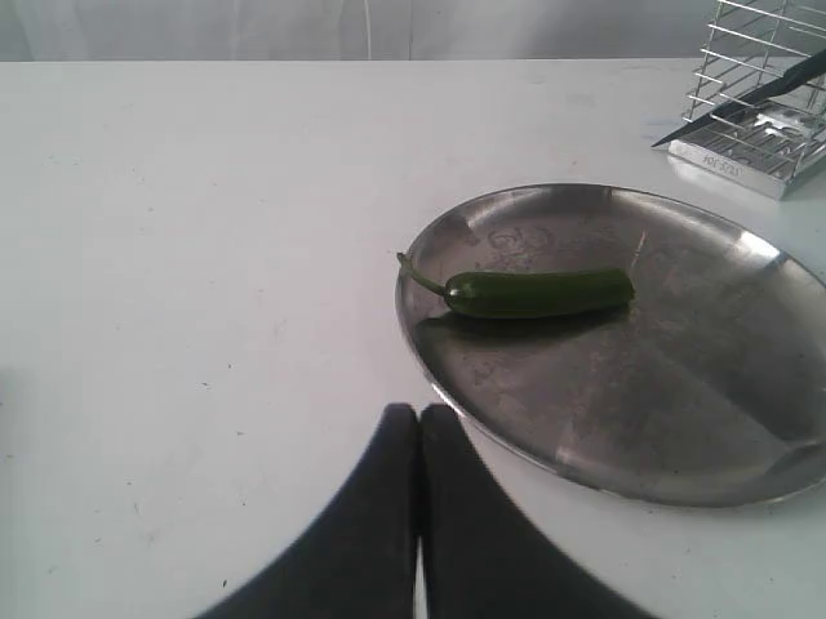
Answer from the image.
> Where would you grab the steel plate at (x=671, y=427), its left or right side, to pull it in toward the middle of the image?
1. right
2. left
2
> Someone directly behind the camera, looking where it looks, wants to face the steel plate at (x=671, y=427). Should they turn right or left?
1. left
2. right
2
